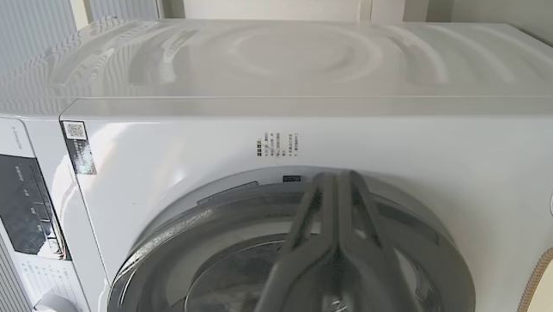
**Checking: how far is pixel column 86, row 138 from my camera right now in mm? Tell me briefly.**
Somewhere near 449 millimetres.

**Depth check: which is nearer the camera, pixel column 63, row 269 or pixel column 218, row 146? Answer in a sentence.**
Pixel column 218, row 146 is nearer the lens.

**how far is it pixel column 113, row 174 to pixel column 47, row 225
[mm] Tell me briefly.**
Somewhere around 117 millimetres.

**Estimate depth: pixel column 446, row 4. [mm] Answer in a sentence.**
Its depth is about 1017 millimetres.

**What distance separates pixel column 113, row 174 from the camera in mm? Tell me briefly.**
464 millimetres or so.

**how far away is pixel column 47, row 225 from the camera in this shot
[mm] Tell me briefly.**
Depth: 513 millimetres.

